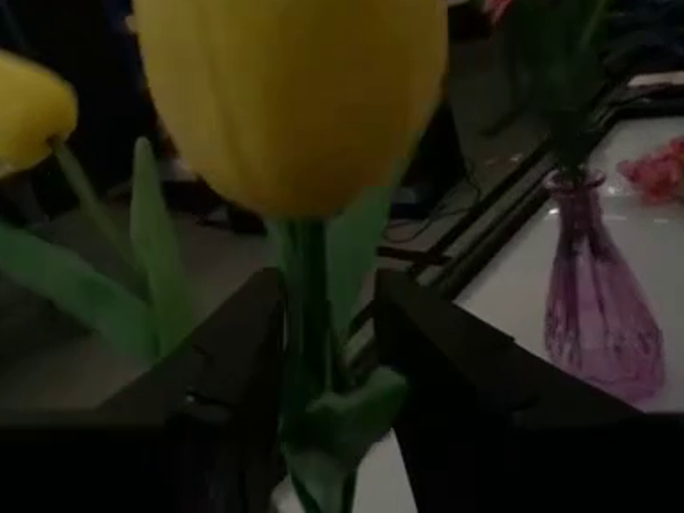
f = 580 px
Please report the left/right offset of the stem at <304, 316> from the gripper. Report lengths in millimeters. A rough figure will do. Write numbers in words.
=> six millimetres left
Give the depth of the stem at <304, 316> relative to the camera. Report lengths in millimeters. A rough figure will do. Write numbers in words.
=> ninety-four millimetres
